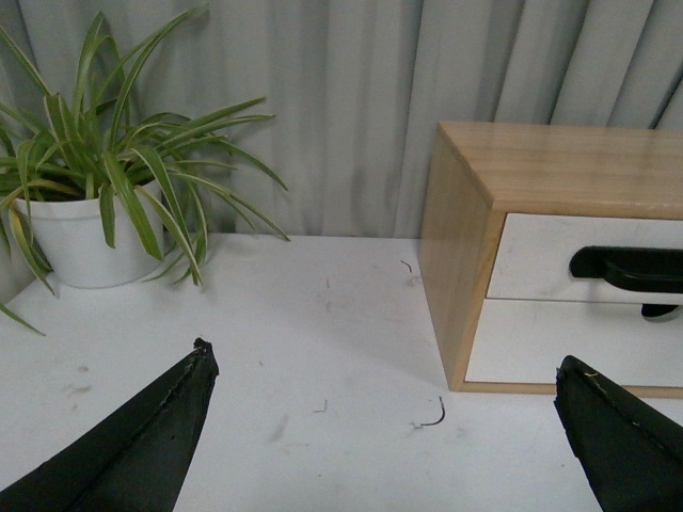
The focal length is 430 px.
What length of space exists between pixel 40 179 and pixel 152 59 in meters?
0.216

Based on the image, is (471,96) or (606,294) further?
(471,96)

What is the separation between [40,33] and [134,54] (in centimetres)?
11.6

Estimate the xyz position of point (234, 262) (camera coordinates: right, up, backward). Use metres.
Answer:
(-0.159, -0.001, -0.631)

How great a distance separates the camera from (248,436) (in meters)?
0.379

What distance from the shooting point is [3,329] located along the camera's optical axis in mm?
489

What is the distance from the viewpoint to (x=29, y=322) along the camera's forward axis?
0.499 meters

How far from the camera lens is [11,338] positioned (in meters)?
0.476

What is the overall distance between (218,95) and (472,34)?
347 millimetres

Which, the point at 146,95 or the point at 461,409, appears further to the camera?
the point at 146,95

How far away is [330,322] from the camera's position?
0.525 metres

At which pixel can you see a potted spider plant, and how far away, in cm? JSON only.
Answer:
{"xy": [86, 229], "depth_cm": 50.0}

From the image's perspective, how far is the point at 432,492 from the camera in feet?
1.115

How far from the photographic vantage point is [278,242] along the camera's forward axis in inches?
27.19

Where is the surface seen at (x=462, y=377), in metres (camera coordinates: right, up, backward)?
(0.120, -0.113, -0.420)

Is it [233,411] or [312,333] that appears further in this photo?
[312,333]

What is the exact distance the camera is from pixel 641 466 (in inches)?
2.95

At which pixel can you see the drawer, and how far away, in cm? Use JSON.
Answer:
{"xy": [540, 257], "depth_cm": 34.5}

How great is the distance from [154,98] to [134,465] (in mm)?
631
